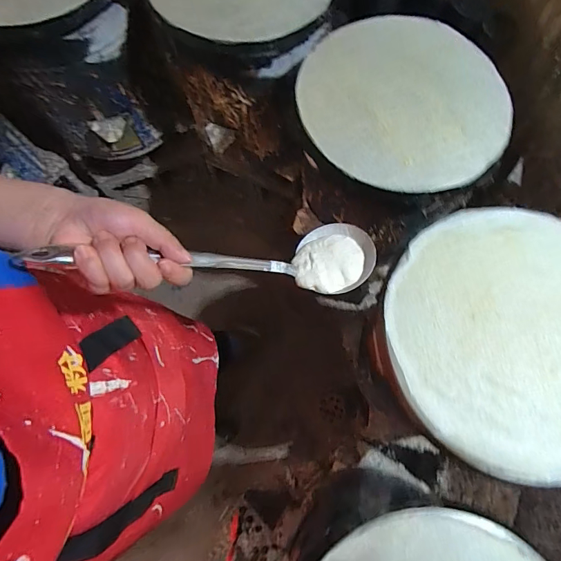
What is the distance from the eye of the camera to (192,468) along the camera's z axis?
0.754 m

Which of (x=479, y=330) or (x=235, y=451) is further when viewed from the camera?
(x=235, y=451)

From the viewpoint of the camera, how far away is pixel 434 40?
0.693 metres

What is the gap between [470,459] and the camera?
0.484 meters

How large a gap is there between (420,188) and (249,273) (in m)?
0.938

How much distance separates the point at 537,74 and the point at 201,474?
1.289 meters

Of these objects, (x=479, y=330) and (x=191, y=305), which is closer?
(x=479, y=330)

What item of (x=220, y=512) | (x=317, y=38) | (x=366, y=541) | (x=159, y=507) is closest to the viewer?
(x=366, y=541)

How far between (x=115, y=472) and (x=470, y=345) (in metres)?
0.463

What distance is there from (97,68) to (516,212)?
0.933 meters

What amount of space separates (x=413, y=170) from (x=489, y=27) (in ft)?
2.152

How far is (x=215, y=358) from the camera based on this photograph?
0.918 m

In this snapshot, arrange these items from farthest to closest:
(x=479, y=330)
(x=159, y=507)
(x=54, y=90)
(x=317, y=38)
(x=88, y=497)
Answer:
(x=54, y=90) > (x=317, y=38) > (x=159, y=507) > (x=479, y=330) > (x=88, y=497)

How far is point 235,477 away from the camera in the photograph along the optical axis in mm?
1320

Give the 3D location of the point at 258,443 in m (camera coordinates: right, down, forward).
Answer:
(-0.067, 0.542, 1.331)

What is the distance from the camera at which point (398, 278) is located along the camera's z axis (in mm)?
554

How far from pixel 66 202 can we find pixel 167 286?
1.186 metres

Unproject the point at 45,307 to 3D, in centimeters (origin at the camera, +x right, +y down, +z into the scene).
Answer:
(-18.5, 2.1, 33.0)

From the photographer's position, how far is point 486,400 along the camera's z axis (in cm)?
50.3

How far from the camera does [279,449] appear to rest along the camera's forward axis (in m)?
1.323

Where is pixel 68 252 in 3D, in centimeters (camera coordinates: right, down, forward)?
(-16.1, -2.3, 31.5)

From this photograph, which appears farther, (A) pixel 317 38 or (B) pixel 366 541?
(A) pixel 317 38

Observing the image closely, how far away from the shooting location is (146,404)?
489 mm
